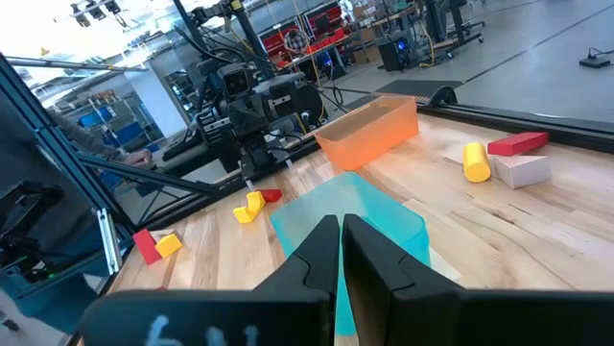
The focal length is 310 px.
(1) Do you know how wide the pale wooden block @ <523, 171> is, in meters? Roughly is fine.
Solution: 0.04 meters
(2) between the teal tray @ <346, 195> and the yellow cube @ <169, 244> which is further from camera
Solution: the yellow cube
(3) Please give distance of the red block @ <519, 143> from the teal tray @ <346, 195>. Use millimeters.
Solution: 224 millimeters
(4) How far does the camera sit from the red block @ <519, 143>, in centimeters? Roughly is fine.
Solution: 38 centimeters
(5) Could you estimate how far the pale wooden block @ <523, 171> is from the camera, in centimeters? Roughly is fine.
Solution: 35 centimeters
